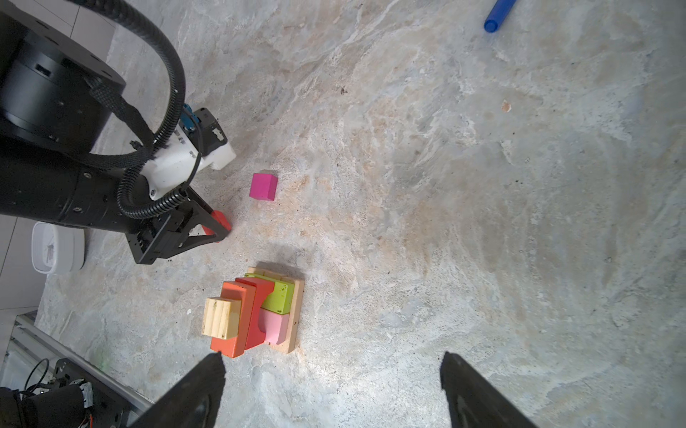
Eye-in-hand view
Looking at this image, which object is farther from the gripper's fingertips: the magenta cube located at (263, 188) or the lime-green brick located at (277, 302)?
The magenta cube.
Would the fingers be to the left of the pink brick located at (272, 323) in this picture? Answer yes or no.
No.
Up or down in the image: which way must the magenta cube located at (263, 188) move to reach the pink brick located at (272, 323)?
Down.
